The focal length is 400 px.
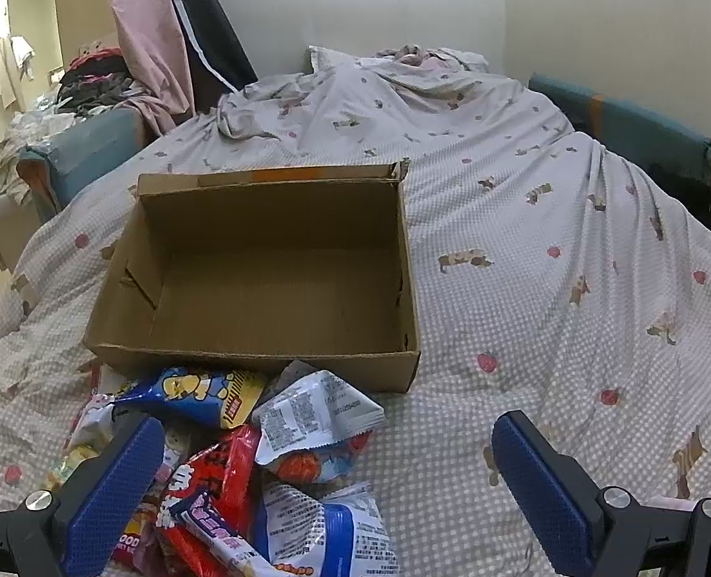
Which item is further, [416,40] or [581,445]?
[416,40]

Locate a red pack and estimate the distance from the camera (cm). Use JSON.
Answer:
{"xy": [210, 480], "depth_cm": 20.4}

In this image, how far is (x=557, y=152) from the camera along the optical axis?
755 millimetres

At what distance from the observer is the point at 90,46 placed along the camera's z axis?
1115 mm

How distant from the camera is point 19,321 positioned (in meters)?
0.422

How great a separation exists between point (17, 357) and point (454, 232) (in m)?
0.625

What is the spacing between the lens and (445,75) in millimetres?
1285

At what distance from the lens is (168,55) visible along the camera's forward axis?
3.451 feet

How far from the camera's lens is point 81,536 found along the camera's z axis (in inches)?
2.17

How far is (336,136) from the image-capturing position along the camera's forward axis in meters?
1.013

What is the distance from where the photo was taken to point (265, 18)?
1380 millimetres

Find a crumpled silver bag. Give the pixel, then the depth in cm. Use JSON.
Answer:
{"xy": [316, 415], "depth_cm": 25.4}

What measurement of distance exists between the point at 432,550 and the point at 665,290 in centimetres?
44.6

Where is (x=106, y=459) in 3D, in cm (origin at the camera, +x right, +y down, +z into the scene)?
(-6.1, 4.3, 7.8)

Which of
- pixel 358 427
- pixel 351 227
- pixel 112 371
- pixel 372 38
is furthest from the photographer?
pixel 372 38

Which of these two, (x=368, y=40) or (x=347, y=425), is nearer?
(x=347, y=425)

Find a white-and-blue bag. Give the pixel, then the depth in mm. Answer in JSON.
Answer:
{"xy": [332, 550], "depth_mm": 182}

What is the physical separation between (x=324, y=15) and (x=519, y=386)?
5.533 ft

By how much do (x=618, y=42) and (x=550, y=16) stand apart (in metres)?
0.407

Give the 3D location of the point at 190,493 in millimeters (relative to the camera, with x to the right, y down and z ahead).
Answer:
(-95, 120, 195)
